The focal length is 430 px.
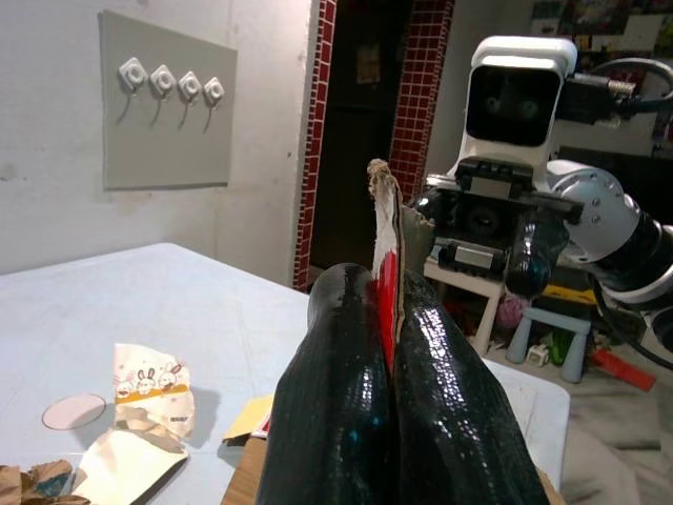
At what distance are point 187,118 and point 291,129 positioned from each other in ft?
1.10

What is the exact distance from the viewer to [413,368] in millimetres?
61

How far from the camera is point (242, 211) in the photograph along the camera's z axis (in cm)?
105.2

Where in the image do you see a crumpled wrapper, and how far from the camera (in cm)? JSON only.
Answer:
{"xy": [148, 383], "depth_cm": 36.5}

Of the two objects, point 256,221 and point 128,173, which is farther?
point 256,221

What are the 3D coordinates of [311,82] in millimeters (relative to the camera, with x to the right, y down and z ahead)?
(-76, -454, 1147)

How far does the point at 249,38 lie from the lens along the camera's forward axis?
3.139 feet

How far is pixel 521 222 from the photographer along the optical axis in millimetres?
181

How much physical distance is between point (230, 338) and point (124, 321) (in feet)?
0.49

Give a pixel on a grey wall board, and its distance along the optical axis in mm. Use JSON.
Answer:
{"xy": [168, 100], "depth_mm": 827}

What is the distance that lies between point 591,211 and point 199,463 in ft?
1.16

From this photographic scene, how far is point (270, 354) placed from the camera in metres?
0.53

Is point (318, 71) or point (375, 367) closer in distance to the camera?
point (375, 367)

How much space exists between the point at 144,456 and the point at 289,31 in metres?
1.02

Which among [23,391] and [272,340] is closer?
[23,391]

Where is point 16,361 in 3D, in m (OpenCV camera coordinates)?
(-0.349, 0.120, 0.456)

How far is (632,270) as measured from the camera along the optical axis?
0.983 ft

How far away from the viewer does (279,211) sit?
1.17m

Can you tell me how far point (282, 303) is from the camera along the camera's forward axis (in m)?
0.69
